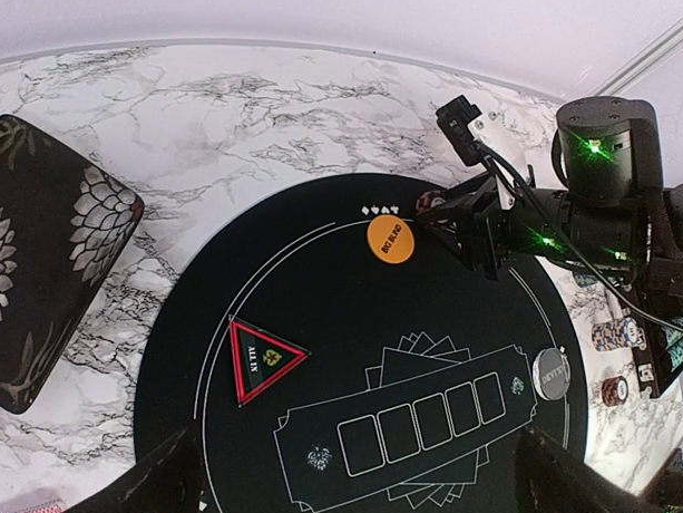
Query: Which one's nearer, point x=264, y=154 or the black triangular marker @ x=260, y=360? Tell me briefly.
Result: It's the black triangular marker @ x=260, y=360.
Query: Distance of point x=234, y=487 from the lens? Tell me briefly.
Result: It's 23.2 cm away.
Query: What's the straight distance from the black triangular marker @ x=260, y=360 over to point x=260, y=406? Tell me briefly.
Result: ~3.5 cm
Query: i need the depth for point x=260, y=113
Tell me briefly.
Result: I'd say 35.6 cm.
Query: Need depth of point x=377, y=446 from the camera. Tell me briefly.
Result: Its depth is about 28.0 cm.
